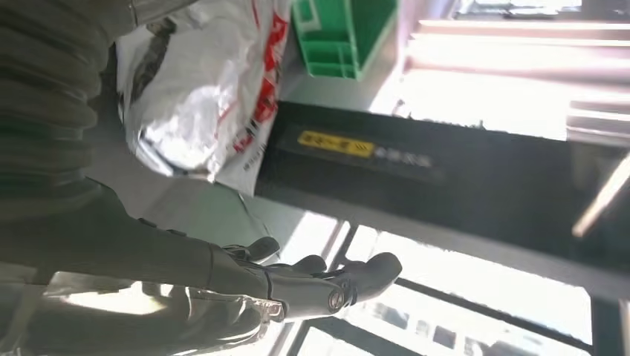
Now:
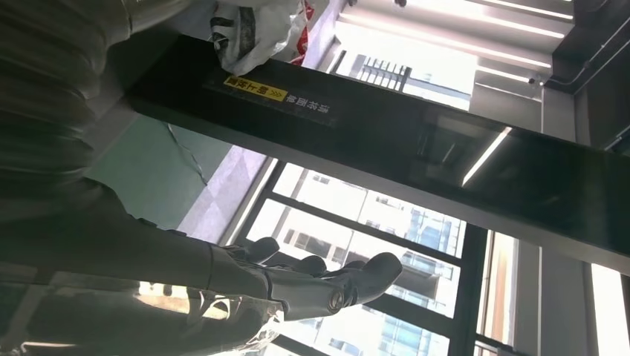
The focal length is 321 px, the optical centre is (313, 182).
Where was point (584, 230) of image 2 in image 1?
out of view
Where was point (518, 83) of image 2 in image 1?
[626, 123]
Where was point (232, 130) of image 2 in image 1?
[308, 194]
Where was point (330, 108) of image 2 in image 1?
[431, 159]
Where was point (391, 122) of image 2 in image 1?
[519, 172]
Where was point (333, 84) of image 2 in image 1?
[430, 130]
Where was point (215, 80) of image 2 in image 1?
[286, 139]
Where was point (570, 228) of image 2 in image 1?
out of view
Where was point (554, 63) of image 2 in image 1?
out of view
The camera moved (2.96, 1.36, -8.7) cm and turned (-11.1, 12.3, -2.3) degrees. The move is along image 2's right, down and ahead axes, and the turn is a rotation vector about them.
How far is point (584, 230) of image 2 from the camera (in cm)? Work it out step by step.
In image 1: out of view, so can't triangulate
Depth ≈ 35.4 cm
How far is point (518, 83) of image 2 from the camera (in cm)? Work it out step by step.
In image 1: (626, 123)
Lens distortion: small
Corrected for the turn = (626, 123) rotated by (11.1, -12.3, 2.3) degrees = (527, 81)
Shift in x = 527 − 518 = 9 px, too small to triangulate
Depth ≈ 342.3 cm
